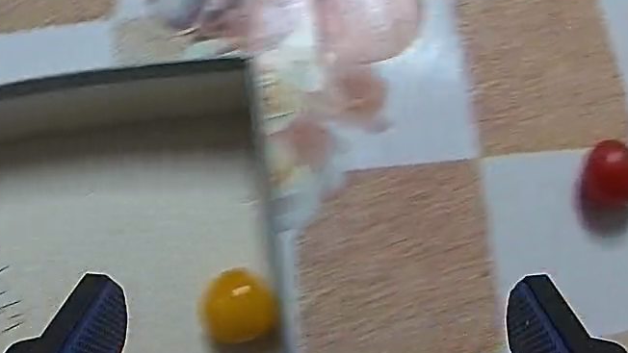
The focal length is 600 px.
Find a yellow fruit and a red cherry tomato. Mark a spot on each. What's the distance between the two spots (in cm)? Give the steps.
Yellow fruit: pixel (237, 301), depth ≈ 16.0 cm
Red cherry tomato: pixel (611, 171), depth ≈ 17.4 cm
Difference across the image ≈ 12.2 cm
Depth difference = 17.4 − 16.0 = 1.4 cm
Total distance = √(difference across the image² + depth difference²) = √(12.2² + 1.4²) = 12.3 cm
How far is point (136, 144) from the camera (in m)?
0.20
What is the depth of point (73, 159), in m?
0.19
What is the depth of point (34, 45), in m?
0.21
